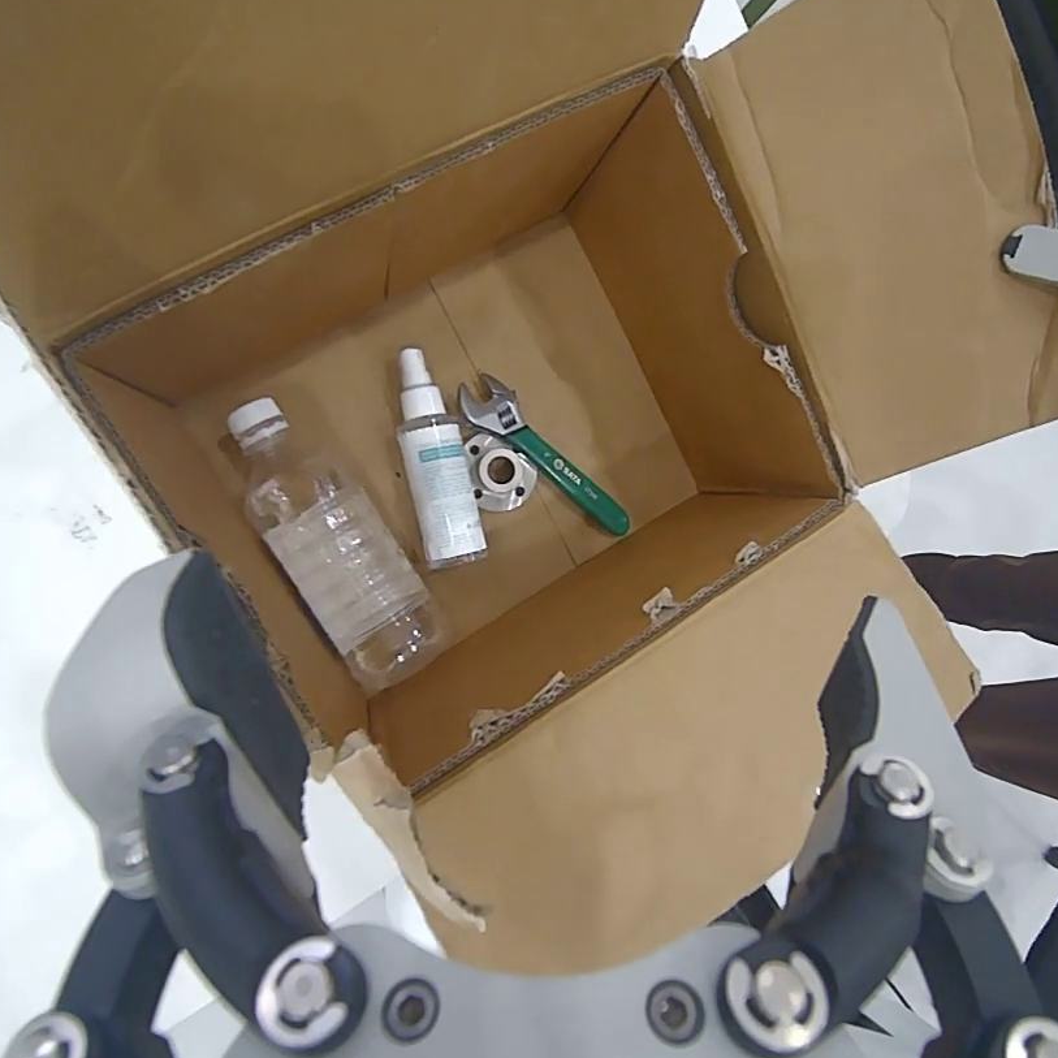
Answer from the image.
How wide should I open the fingers to get around the spray bottle?
Answer: 3.8 cm
How much does the spray bottle measure along its longest side?
Answer: 13.4 cm
From where this photo was taken, how far away is the spray bottle?
Answer: 37.9 cm
How far apart, point to point, are the metal flange at pixel (496, 466) and the wrench at pixel (556, 473)?
Answer: 4.0 cm
